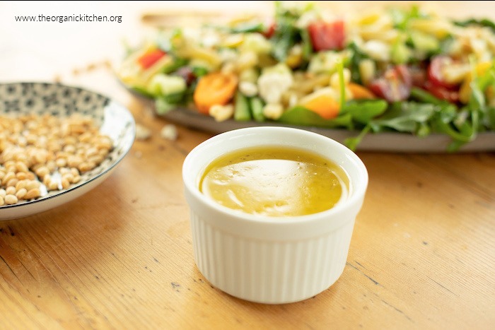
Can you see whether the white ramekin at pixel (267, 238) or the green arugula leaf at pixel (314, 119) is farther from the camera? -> I think the green arugula leaf.
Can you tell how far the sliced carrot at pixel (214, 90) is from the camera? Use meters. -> 0.54 m from the camera.
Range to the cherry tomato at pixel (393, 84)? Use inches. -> 21 in from the camera.
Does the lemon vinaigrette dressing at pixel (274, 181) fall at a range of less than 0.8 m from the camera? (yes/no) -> Yes.
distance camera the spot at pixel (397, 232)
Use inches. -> Somewhere near 18 in.
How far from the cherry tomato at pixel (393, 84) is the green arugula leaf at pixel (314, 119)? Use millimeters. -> My estimate is 62 mm.
